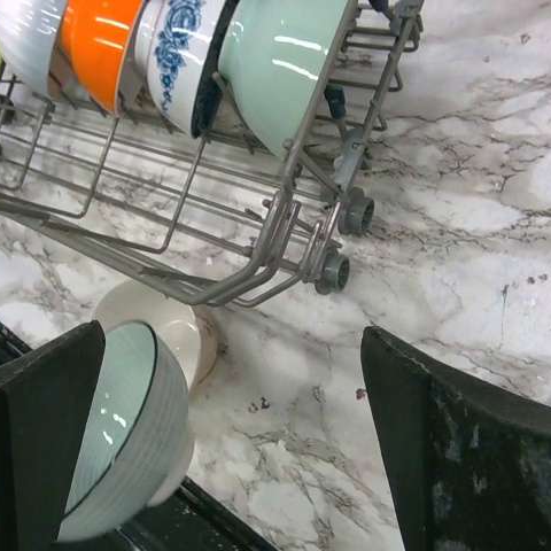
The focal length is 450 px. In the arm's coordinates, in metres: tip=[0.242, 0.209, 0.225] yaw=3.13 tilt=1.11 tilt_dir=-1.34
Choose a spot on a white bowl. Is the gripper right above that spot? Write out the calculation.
White bowl: at (137, 447)
Spot straight below the gripper: (368, 351)
Gap right in the image ≈ -0.056 m
Gap up in the image ≈ -0.042 m
Image right, in the arm's axes = (cos(yaw), sin(yaw)) = (cos(3.13), sin(3.13)) = (-1.000, 0.012)
Image up, in the arm's axes = (-sin(yaw), cos(yaw)) = (-0.012, -1.000)
Move = gap right * image right + gap up * image up = -0.056 * (-1.000, 0.012) + (-0.042) * (-0.012, -1.000) = (0.057, 0.041) m
Target = tip + move = (0.242, 0.209) + (0.057, 0.041) = (0.299, 0.250) m
Distance to move = sqrt(0.057^2 + 0.041^2) = 0.070 m
Lined up (within 0.02 m)? 0.070 >= 0.02, so no
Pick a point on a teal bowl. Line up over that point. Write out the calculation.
Teal bowl: at (278, 43)
Spot straight below the gripper: (368, 351)
Gap right in the image ≈ -0.008 m
Gap up in the image ≈ 0.165 m
Image right, in the arm's axes = (cos(yaw), sin(yaw)) = (cos(3.13), sin(3.13)) = (-1.000, 0.012)
Image up, in the arm's axes = (-sin(yaw), cos(yaw)) = (-0.012, -1.000)
Move = gap right * image right + gap up * image up = -0.008 * (-1.000, 0.012) + 0.165 * (-0.012, -1.000) = (0.006, -0.165) m
Target = tip + move = (0.242, 0.209) + (0.006, -0.165) = (0.248, 0.044) m
Distance to move = sqrt(0.006^2 + (-0.165)^2) = 0.165 m
Lined up already (within 0.02 m)? 0.165 >= 0.02, so no
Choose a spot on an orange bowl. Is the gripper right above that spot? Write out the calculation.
Orange bowl: at (96, 25)
Spot straight below the gripper: (368, 351)
Gap right in the image ≈ -0.154 m
Gap up in the image ≈ 0.239 m
Image right, in the arm's axes = (cos(yaw), sin(yaw)) = (cos(3.13), sin(3.13)) = (-1.000, 0.012)
Image up, in the arm's axes = (-sin(yaw), cos(yaw)) = (-0.012, -1.000)
Move = gap right * image right + gap up * image up = -0.154 * (-1.000, 0.012) + 0.239 * (-0.012, -1.000) = (0.151, -0.241) m
Target = tip + move = (0.242, 0.209) + (0.151, -0.241) = (0.393, -0.032) m
Distance to move = sqrt(0.151^2 + (-0.241)^2) = 0.284 m
Lined up (within 0.02 m)? 0.284 >= 0.02, so no
